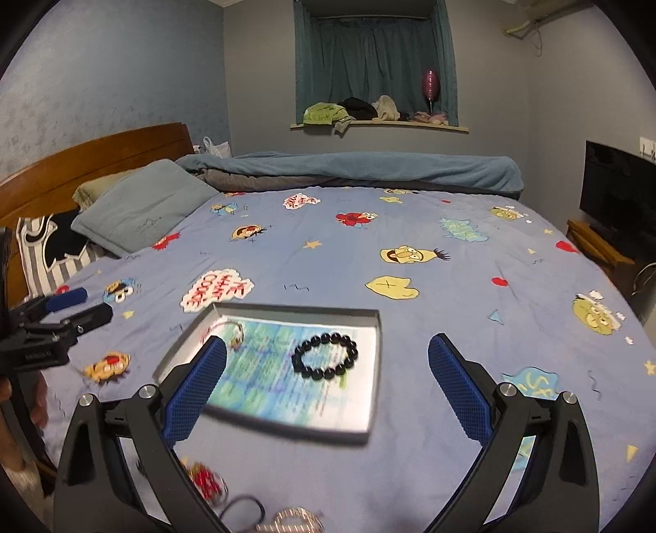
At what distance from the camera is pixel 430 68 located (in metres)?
1.82

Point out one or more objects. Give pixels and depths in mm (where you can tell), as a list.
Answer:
- black bead bracelet (325,356)
- tray (375,328)
- sheet (283,381): 306 mm
- bedspread (451,287): 438 mm
- pink bracelet (229,329)

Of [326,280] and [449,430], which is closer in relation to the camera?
[449,430]

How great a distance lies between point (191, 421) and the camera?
0.225 ft

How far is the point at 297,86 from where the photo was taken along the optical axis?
1861mm

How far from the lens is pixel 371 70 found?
2.08m

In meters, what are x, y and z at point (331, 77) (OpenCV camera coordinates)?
(0.080, -2.046, 2.131)

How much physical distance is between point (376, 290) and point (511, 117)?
2.39 metres

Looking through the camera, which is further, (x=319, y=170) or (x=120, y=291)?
(x=319, y=170)

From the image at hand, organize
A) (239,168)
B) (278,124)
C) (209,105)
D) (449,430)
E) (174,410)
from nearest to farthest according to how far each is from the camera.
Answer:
(174,410)
(449,430)
(239,168)
(209,105)
(278,124)

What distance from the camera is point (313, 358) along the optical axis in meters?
0.34

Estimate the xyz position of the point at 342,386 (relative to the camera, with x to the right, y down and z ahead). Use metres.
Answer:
(0.023, 0.146, 0.291)

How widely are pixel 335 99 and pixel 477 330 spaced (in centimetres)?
273.6

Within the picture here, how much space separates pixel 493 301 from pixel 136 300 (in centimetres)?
76.2

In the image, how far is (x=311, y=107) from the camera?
6.633 ft

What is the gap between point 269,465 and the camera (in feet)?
0.66

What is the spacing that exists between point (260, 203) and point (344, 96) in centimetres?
211.4

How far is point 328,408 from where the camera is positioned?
10.40 inches
